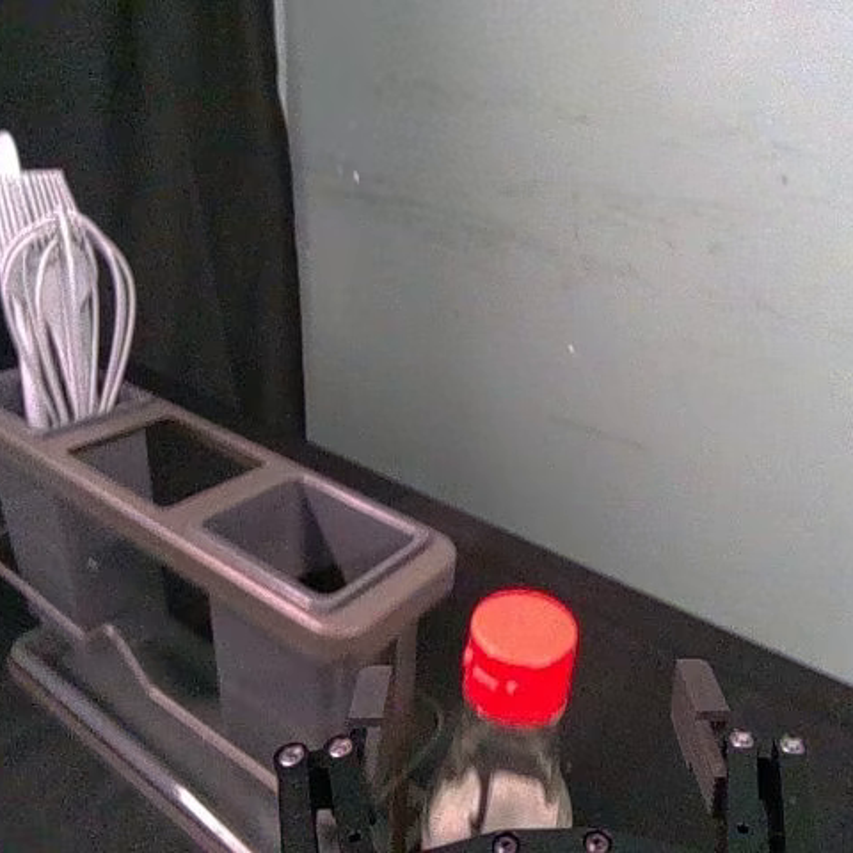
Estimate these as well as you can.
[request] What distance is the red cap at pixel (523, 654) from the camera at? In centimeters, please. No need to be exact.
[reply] Its depth is about 18 centimeters.
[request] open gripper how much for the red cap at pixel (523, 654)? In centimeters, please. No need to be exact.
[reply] About 3 centimeters.
